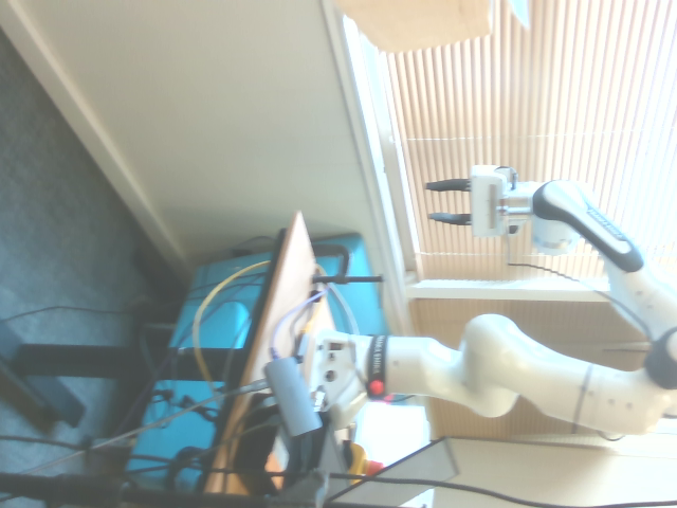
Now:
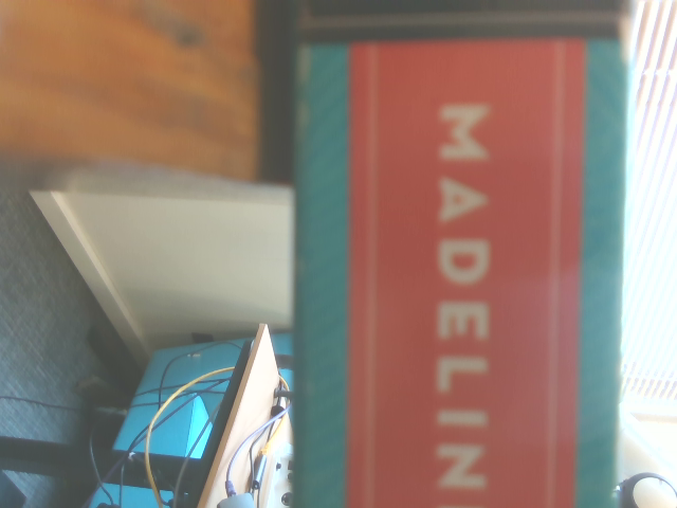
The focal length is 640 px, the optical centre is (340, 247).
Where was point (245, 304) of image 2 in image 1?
[279, 216]
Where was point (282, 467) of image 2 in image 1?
[324, 348]
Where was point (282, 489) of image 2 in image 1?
[325, 367]
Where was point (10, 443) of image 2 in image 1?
[69, 350]
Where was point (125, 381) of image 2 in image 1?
[172, 301]
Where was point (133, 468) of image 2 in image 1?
[184, 359]
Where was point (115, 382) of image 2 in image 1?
[163, 301]
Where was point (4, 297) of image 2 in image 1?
[50, 218]
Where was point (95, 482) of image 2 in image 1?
[149, 376]
